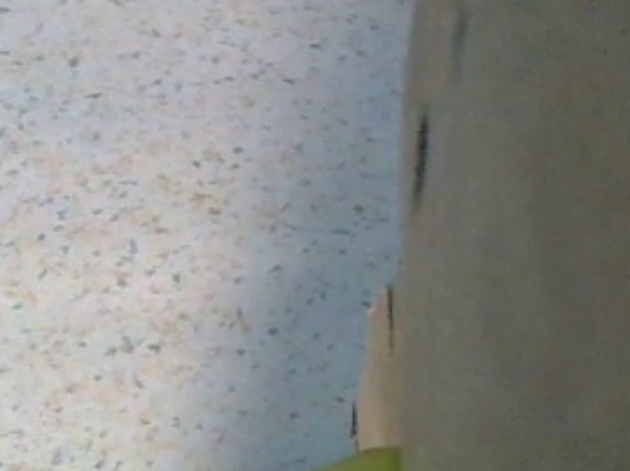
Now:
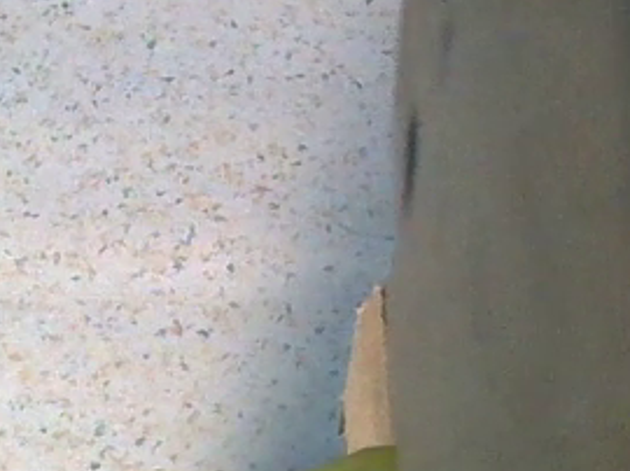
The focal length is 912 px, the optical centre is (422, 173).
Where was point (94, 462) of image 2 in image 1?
out of view
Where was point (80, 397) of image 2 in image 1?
[33, 427]
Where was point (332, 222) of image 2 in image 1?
[276, 222]
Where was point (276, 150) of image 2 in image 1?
[211, 155]
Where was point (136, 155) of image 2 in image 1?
[68, 175]
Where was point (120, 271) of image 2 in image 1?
[62, 295]
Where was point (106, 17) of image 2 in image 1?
[24, 40]
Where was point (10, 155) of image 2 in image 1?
out of view
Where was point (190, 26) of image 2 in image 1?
[111, 40]
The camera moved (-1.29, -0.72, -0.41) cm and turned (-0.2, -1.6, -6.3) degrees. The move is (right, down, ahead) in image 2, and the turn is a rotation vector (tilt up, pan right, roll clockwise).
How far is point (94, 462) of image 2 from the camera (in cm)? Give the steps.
Same point in image 1: out of view, so can't triangulate
Estimated depth ≈ 30.3 cm
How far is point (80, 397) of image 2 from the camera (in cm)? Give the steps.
Same point in image 1: (33, 427)
Lens distortion: small
With the camera's turn undone = (33, 427) rotated by (0.2, 1.6, 6.3) degrees = (38, 378)
Parallax in x = 38 − 80 = -42 px
Pixels from centre = 38 − 422 = -384 px
Depth = (focal length × move right − pixels from centre × move ahead) ÷ parallax = (912 × (-1.29) − (-384) × (-0.41)) ÷ (-42) = (-1176.48 − 157.44) ÷ (-42) = -1333.92 ÷ (-42) = 31.8 cm
